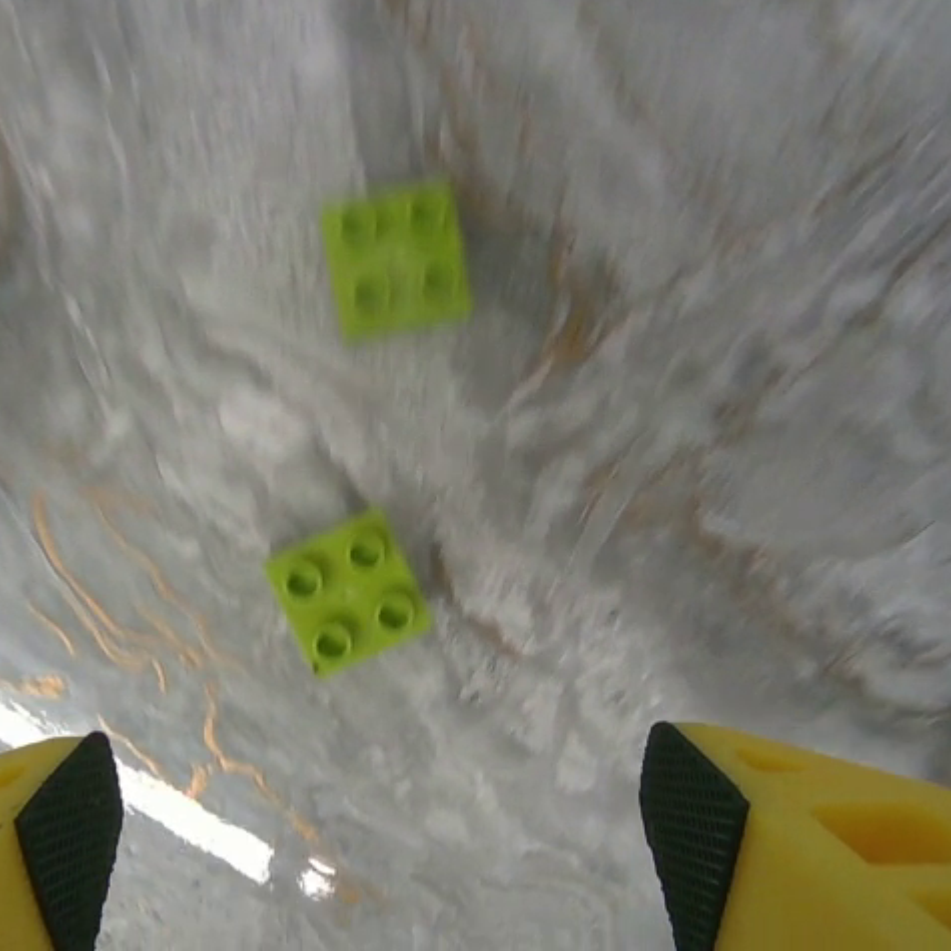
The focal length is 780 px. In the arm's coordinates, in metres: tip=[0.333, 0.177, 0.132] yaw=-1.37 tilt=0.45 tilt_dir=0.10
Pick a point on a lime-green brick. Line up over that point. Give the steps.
Lime-green brick: pixel (347, 589)
Going straight down, the gripper lands at: (356, 624)
Gap right in the picture ≈ -0.002 m
Gap up in the picture ≈ 0.007 m
Picture right, in the arm's axes = (cos(yaw), sin(yaw)) = (cos(-1.37), sin(-1.37)) = (0.199, -0.980)
Picture up, in the arm's axes = (-sin(yaw), cos(yaw)) = (0.980, 0.199)
Move = gap right × picture right + gap up × picture up = -0.002 × (0.199, -0.980) + 0.007 × (0.980, 0.199) = (0.006, 0.003) m
New position = tip + move = (0.333, 0.177) + (0.006, 0.003) = (0.339, 0.180) m
Distance to move = √(0.006² + 0.003²) = 0.007 m
Lined up to begin with (within 0.02 m)? 0.007 < 0.02, so yes
